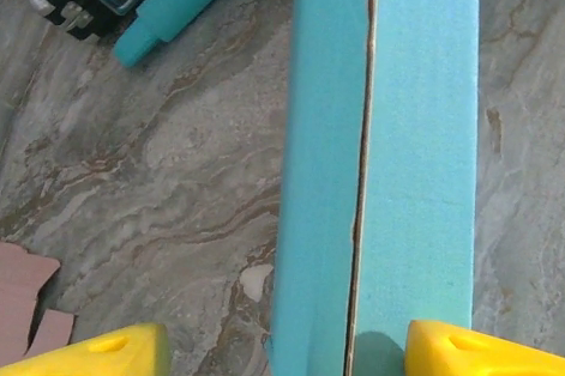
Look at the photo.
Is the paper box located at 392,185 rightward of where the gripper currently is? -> yes
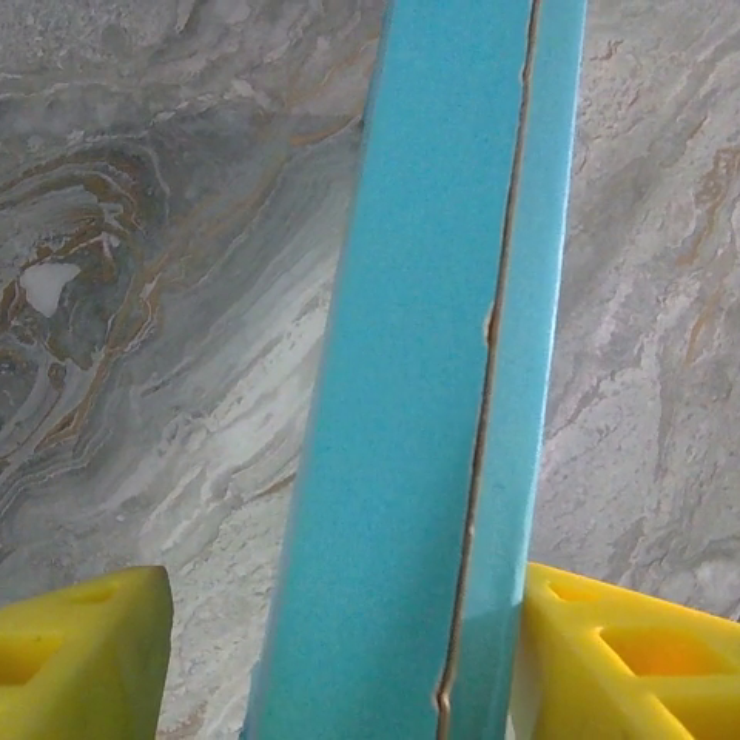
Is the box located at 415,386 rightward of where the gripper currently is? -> yes
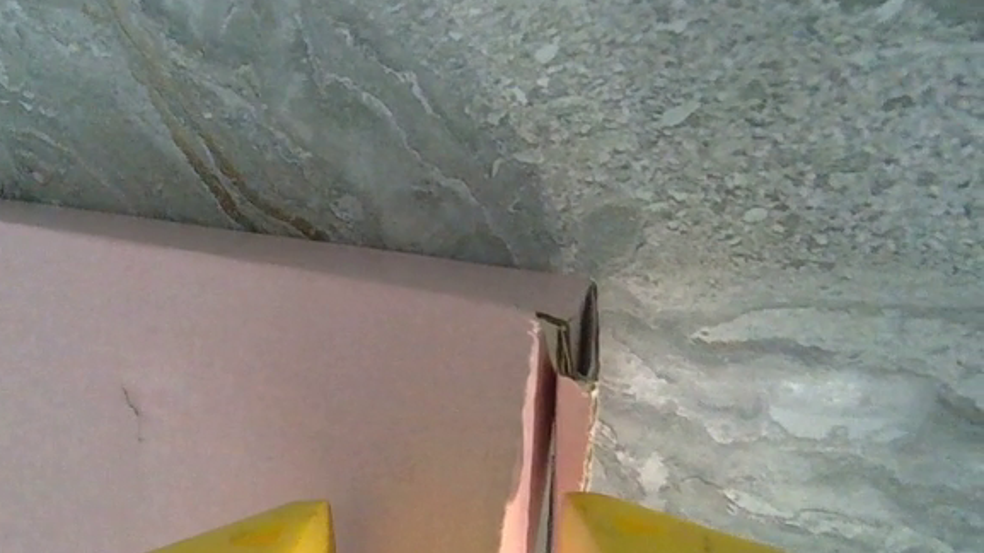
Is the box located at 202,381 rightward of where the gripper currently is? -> no
